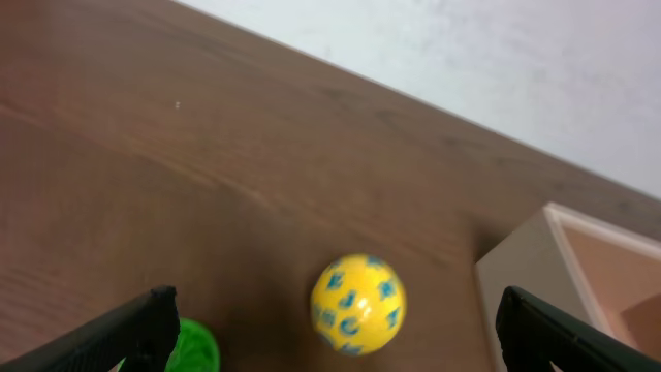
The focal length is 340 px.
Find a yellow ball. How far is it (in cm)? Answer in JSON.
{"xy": [358, 298], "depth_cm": 21.0}
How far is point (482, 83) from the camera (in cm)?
53.9
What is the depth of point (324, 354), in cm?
24.0
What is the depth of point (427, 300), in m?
0.30
